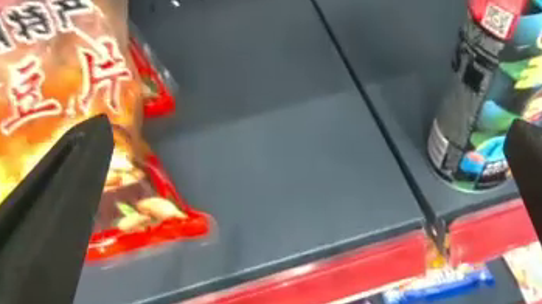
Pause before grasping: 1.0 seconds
**Question:** What depth would a depth sensor at the camera report for the point at <72, 107>?
**Answer:** 334 mm.

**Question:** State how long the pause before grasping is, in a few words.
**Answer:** 1.0 seconds

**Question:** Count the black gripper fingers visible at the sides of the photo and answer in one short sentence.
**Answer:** There are two black gripper fingers.

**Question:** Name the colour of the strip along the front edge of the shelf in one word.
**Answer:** Red

**Question:** How much distance lies between the red snack bag seen at <27, 72> and the point at <135, 256>, point to point?
**Answer:** 147 mm.

**Question:** how much further back is the point at <421, 33> compared to the red snack bag seen at <27, 72>
**Answer:** 139 mm.

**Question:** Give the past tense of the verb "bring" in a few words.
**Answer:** It is "brought".

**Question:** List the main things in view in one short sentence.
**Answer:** A bag with Chinese writing, a colourful cylindrical container, a shelf, a blue packet and two gripper fingers are in view.

